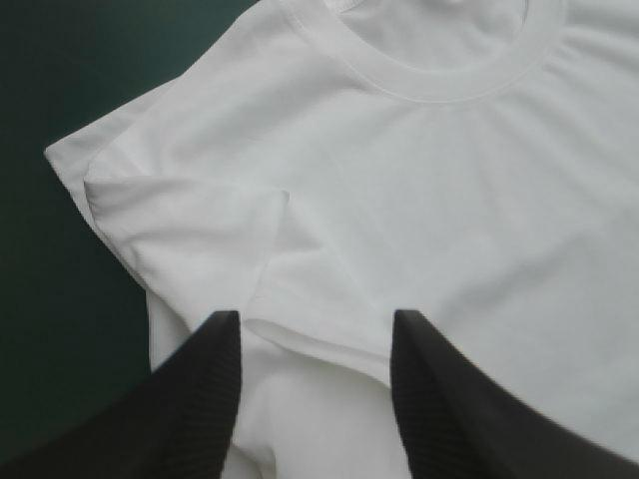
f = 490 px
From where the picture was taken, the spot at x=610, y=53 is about 30.3 cm away.
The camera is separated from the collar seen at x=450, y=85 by 29.8 cm.
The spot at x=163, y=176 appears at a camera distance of 27.7 cm.
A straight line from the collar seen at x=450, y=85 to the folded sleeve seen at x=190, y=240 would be 17.8 cm long.
